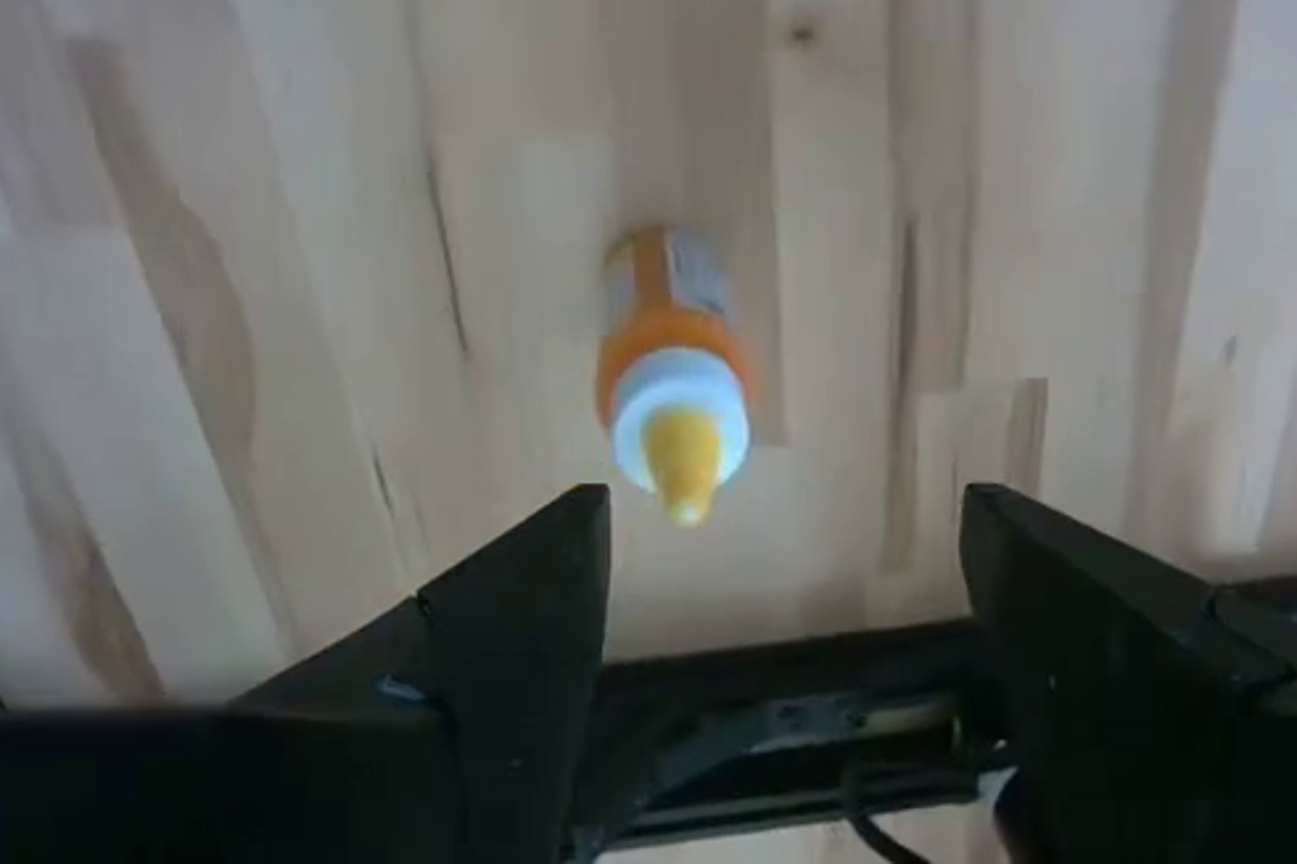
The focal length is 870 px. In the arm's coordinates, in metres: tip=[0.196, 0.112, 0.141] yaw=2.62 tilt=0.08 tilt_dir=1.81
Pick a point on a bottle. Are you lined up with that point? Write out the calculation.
Bottle: pixel (672, 379)
Where the gripper would land: (735, 237)
Offset right in the image: about -0.018 m
Offset up in the image: about -0.006 m
Image right, in the arm's axes = (cos(yaw), sin(yaw)) = (cos(2.62), sin(2.62)) = (-0.867, 0.498)
Image up, in the arm's axes = (-sin(yaw), cos(yaw)) = (-0.498, -0.867)
Move = offset right * image right + offset up * image up = -0.018 * (-0.867, 0.498) + (-0.006) * (-0.498, -0.867) = (0.019, -0.004) m
Goal = tip + move = (0.196, 0.112) + (0.019, -0.004) = (0.215, 0.108) m
Distance to move = sqrt(0.019^2 + (-0.004)^2) = 0.019 m
Lined up (within 0.02 m)? 0.019 < 0.02, so yes
